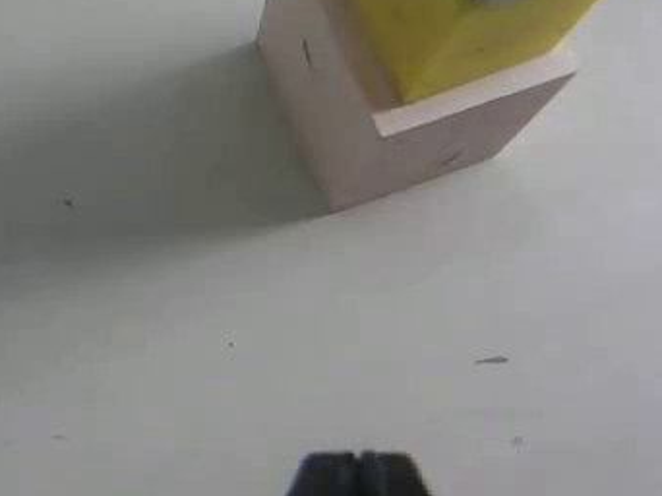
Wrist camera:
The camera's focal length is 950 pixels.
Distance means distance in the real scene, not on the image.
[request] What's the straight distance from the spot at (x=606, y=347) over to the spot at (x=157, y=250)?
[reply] 7.3 inches
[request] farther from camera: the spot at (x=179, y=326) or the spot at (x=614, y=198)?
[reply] the spot at (x=614, y=198)
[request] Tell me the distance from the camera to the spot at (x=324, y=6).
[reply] 12.5 inches
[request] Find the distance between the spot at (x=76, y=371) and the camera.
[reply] 13.6 inches
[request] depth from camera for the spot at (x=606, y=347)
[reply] 15.4 inches
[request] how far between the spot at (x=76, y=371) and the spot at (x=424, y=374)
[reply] 5.2 inches
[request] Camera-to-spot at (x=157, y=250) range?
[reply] 14.4 inches
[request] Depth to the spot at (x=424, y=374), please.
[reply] 14.6 inches
